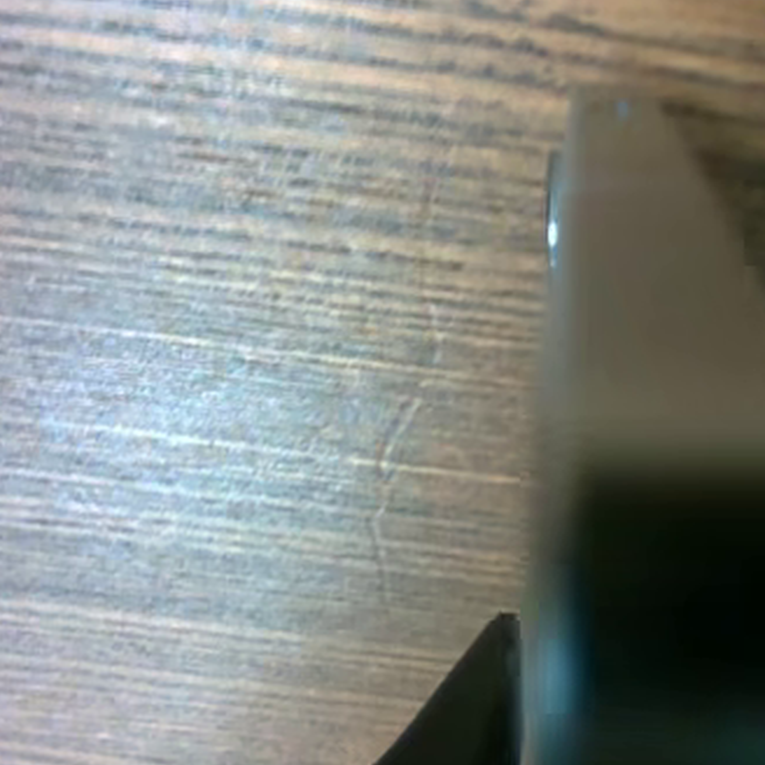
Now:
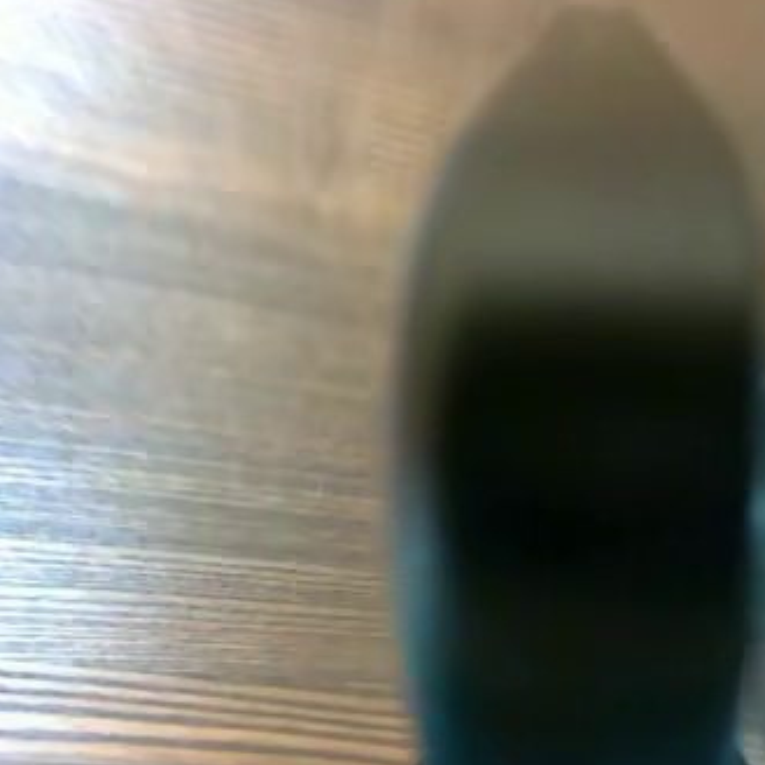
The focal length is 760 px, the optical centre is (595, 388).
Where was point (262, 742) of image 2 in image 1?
out of view
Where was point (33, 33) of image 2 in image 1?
out of view
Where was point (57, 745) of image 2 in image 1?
out of view
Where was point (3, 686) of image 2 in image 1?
out of view
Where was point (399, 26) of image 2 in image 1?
out of view
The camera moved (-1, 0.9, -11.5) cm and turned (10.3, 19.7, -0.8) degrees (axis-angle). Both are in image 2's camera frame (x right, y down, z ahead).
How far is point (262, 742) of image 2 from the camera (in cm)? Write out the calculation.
Same point in image 1: out of view, so can't triangulate
Depth ≈ 21.4 cm
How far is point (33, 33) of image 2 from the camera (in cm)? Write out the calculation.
Same point in image 1: out of view, so can't triangulate
Depth ≈ 15.1 cm
